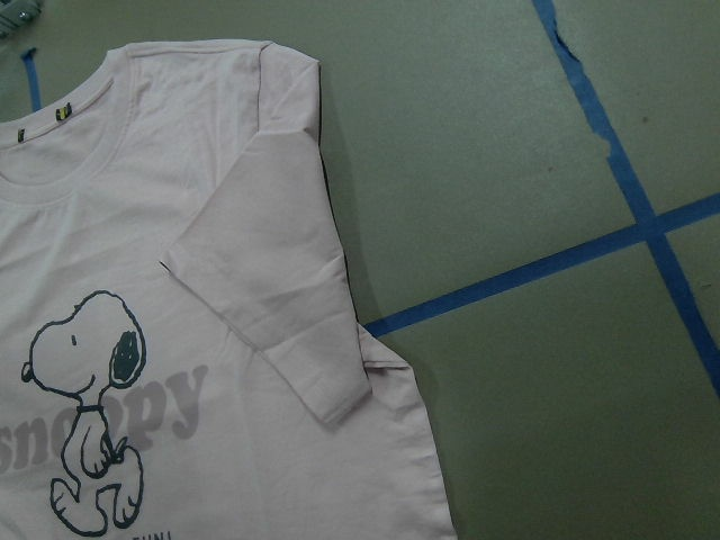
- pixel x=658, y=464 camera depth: 26 cm
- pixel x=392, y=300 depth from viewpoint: 32 cm
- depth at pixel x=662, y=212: 27 cm
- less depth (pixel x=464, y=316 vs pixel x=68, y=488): pixel x=464, y=316
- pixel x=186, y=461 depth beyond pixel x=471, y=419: 6 cm
